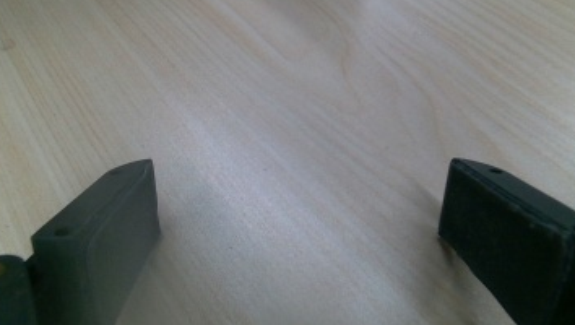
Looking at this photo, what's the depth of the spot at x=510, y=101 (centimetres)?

Roughly 15.1 cm.

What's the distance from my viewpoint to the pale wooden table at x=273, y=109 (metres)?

0.145 m or so.

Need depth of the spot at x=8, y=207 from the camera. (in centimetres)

About 12.2 cm from the camera.

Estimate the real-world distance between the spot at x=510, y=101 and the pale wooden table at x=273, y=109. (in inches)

Straight line: 3.9 in.

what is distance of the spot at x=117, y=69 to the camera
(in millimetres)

That's 153 mm.

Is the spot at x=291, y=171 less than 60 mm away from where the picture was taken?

no

